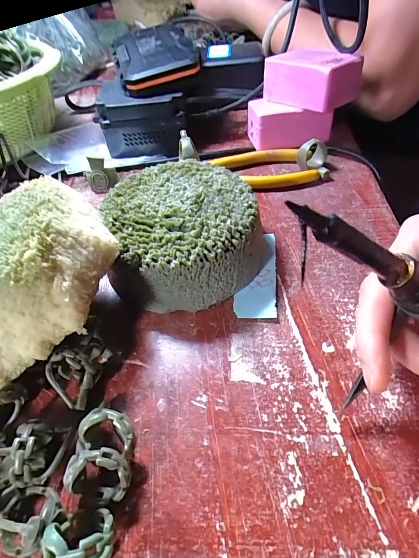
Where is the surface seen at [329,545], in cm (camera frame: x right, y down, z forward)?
(4.8, 10.6, 13.0)

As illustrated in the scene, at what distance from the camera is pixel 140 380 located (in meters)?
0.182

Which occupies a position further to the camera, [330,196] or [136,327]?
[330,196]

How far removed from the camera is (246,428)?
0.161 m

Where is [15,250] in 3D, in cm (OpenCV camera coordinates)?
(-8.7, -1.3, 14.7)

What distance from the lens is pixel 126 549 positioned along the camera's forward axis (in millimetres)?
135

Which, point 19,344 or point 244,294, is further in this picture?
point 244,294

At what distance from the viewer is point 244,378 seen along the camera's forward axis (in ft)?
0.582

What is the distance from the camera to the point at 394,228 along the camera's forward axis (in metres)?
0.237

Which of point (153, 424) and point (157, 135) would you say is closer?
point (153, 424)

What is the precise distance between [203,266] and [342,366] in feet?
0.304

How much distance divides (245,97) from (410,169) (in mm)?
364

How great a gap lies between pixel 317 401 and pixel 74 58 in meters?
0.486

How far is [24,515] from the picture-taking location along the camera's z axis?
14.6 cm

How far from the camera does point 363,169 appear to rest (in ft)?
0.941

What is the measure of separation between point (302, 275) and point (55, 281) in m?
0.148

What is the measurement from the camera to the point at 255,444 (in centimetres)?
15.6

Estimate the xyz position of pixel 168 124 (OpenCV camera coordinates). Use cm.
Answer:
(-3.8, -14.2, 30.2)

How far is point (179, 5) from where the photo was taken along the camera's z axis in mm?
610

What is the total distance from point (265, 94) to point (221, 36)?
0.761 ft

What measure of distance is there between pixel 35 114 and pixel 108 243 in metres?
0.216

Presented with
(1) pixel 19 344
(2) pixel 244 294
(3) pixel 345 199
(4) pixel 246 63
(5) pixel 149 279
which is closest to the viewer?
(1) pixel 19 344

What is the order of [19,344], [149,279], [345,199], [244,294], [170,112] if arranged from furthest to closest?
[170,112], [345,199], [244,294], [149,279], [19,344]
